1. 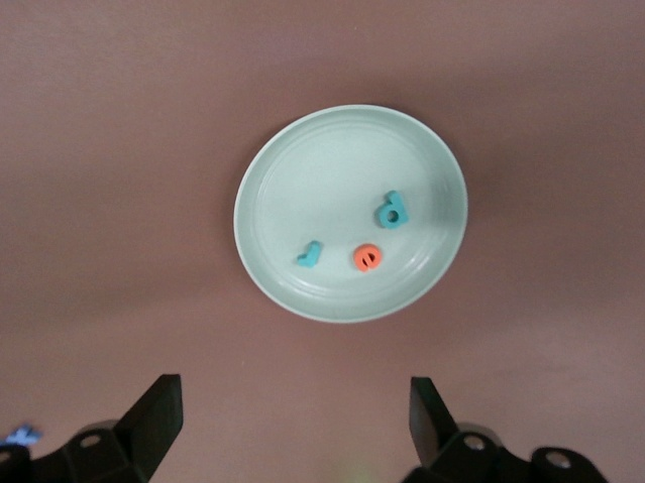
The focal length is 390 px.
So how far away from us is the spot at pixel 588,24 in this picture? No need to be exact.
Roughly 30 centimetres

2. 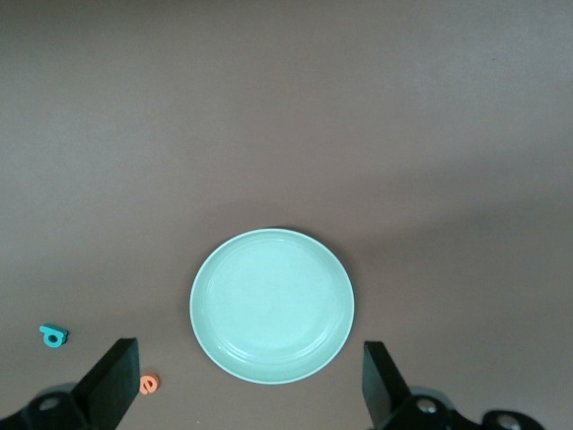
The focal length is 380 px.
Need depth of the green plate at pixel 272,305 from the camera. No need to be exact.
Roughly 48 centimetres

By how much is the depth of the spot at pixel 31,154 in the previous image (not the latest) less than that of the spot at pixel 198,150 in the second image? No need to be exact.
14 centimetres

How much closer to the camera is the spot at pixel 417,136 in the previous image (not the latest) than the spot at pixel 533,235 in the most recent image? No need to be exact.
17 centimetres

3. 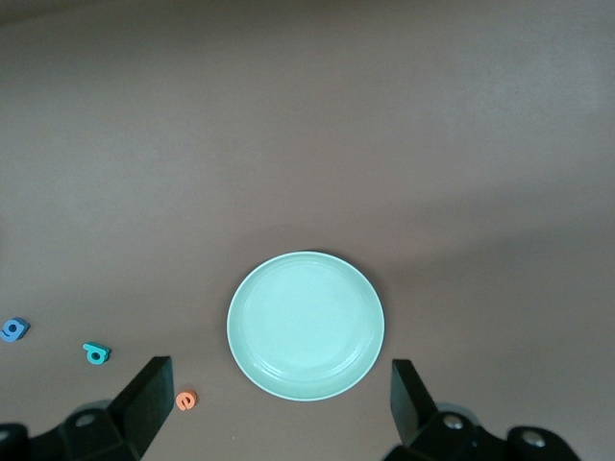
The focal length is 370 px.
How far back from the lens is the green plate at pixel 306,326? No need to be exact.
Roughly 49 centimetres

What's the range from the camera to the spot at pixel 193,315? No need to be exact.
Roughly 49 centimetres

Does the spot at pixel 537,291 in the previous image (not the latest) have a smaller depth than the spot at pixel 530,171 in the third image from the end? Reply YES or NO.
NO

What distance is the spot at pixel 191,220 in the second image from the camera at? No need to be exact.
Roughly 46 centimetres

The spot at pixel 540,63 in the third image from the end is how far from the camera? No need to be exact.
Roughly 31 centimetres

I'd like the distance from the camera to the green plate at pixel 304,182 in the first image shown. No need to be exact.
Roughly 33 centimetres

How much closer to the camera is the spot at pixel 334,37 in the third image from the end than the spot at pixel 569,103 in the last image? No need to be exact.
16 centimetres

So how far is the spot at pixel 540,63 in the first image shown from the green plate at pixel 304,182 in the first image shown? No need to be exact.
Roughly 21 centimetres

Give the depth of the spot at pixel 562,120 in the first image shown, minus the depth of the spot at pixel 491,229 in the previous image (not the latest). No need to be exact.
-15 centimetres

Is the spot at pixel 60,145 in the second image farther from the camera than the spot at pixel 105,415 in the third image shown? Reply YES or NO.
YES

